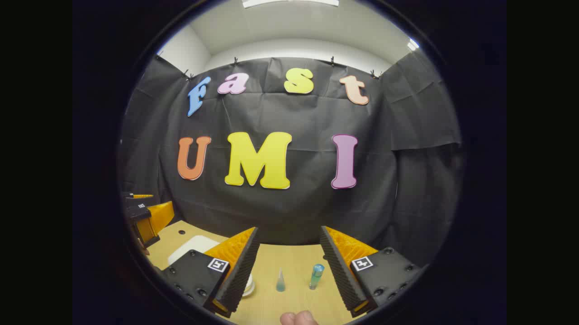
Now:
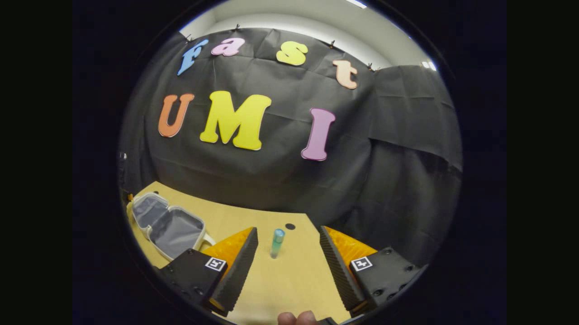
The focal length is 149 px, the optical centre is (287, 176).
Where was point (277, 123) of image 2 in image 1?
[302, 157]
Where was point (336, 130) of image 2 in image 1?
[360, 152]
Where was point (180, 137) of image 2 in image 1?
[203, 180]
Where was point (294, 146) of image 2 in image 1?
[323, 178]
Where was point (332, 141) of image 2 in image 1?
[358, 163]
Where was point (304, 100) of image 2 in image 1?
[324, 128]
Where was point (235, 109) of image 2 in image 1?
[256, 150]
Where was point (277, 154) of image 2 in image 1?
[308, 189]
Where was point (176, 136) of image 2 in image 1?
[199, 179]
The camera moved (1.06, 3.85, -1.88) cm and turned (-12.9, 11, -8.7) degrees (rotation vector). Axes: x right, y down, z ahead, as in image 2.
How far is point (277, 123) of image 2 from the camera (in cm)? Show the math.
Match in image 1: (302, 157)
Lens distortion: too large to triangulate
Estimated depth ≈ 72.9 cm
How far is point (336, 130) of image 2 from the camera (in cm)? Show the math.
Match in image 1: (360, 152)
Lens distortion: too large to triangulate
Estimated depth ≈ 80.8 cm
